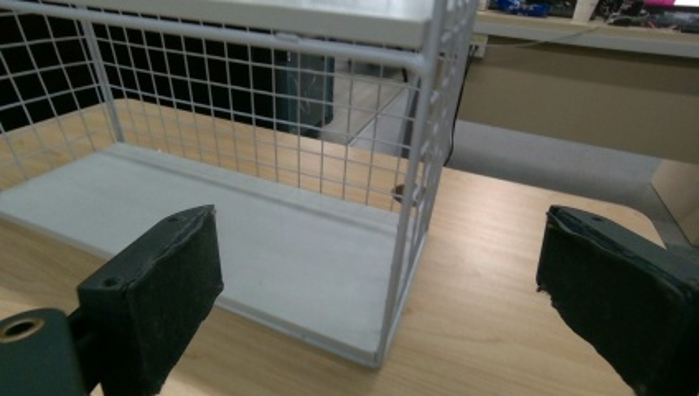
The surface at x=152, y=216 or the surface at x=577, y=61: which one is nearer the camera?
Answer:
The surface at x=152, y=216
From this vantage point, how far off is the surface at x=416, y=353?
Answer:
~246 millimetres
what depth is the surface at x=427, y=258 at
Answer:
~327 millimetres
